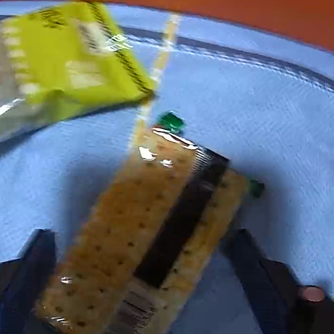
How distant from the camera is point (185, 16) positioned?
149 millimetres

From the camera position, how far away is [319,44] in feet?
0.468

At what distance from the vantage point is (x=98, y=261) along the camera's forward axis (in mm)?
104

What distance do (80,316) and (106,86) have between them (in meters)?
0.092

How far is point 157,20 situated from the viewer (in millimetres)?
147

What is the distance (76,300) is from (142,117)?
0.082m

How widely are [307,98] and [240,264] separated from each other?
0.313 ft

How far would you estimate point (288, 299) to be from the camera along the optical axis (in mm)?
73

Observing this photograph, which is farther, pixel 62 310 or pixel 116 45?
pixel 116 45

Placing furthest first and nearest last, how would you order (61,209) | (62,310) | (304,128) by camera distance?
(304,128) → (61,209) → (62,310)

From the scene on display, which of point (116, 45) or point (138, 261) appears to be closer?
point (138, 261)

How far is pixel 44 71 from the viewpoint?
0.110 metres

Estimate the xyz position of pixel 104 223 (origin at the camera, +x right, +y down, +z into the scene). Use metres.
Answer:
(-0.023, 0.021, 0.108)

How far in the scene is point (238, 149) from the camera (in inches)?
5.24

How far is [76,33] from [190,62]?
0.058 meters

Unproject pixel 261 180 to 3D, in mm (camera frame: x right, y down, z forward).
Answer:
(43, 6, 130)

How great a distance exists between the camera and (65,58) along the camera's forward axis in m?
0.117
